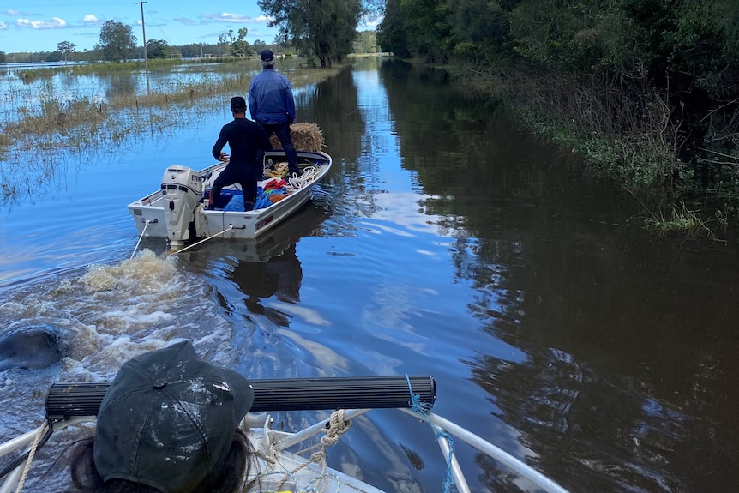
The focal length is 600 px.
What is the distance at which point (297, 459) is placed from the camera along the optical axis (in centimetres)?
261

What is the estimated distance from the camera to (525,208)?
9.61m

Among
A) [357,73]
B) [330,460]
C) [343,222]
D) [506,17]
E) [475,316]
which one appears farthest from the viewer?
[357,73]

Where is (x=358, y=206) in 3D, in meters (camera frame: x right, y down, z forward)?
(-0.18, -0.69, 10.29)

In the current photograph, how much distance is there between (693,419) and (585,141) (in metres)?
10.4

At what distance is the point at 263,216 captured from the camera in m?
8.41

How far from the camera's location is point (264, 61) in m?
9.87

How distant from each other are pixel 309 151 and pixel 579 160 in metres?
5.93

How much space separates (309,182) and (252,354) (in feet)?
15.2

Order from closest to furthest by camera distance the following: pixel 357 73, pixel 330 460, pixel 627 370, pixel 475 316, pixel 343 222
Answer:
pixel 330 460
pixel 627 370
pixel 475 316
pixel 343 222
pixel 357 73

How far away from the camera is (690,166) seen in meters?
11.2

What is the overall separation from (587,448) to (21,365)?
175 inches

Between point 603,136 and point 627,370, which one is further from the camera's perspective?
point 603,136

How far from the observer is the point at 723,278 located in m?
6.56

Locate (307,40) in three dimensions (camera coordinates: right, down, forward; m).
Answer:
(-5.81, -19.22, 56.09)

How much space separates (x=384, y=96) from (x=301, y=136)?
62.7 ft

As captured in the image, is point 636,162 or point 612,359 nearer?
point 612,359

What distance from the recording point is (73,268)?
7336mm

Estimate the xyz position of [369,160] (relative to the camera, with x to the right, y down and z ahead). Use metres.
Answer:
(0.01, -2.02, 14.16)

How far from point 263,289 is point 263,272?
0.58 meters

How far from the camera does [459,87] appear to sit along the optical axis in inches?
1309

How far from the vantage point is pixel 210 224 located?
8.27m

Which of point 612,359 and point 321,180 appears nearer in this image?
point 612,359
